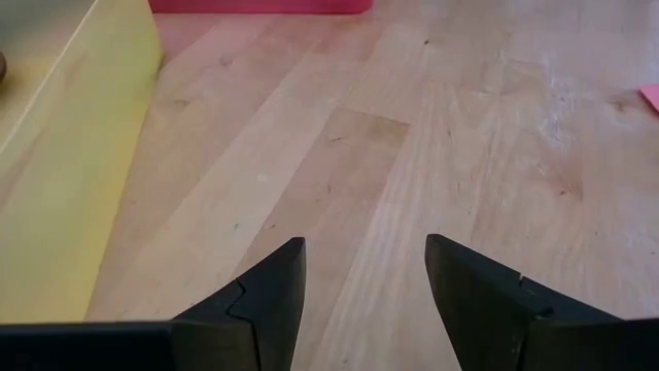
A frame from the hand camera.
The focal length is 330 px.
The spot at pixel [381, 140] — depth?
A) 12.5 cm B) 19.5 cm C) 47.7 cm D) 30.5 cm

B

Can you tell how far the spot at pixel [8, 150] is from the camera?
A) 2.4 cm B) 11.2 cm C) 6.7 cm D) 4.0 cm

B

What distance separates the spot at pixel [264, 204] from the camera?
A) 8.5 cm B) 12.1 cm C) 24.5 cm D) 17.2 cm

D

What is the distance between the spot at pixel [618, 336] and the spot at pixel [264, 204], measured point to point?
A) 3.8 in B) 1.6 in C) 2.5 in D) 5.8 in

D

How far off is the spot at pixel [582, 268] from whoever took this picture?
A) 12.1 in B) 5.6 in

B

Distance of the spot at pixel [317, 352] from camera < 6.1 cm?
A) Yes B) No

B

